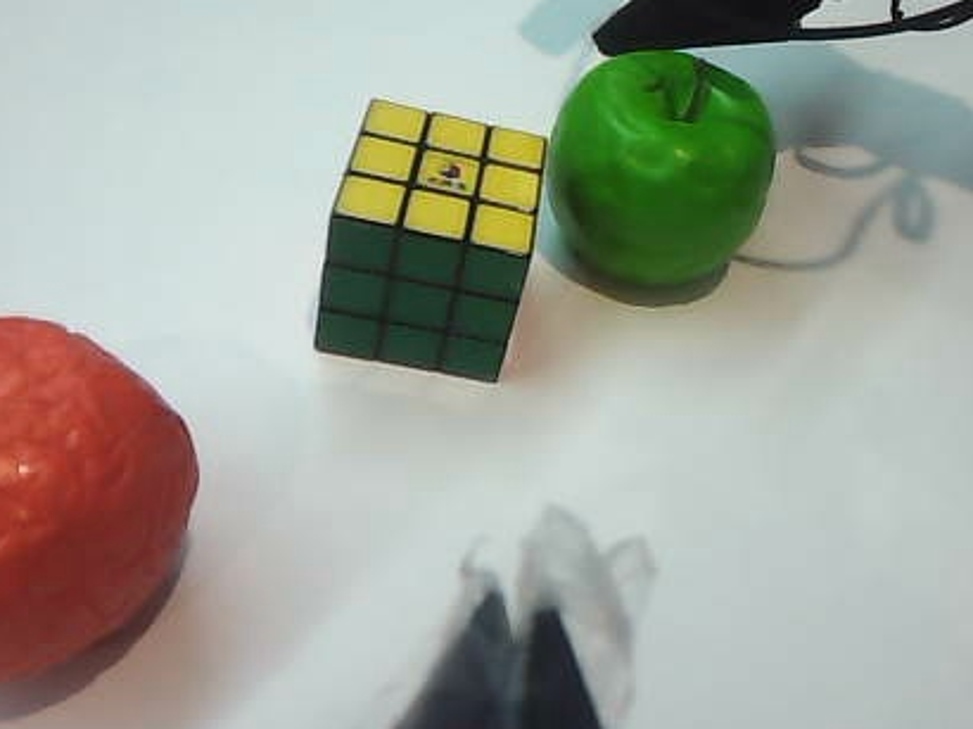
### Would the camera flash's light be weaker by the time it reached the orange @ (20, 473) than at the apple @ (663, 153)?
no

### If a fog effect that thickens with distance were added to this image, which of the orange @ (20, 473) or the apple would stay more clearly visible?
the orange

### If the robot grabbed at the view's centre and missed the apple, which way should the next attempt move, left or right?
right

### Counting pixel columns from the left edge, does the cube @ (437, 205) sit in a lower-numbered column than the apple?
yes

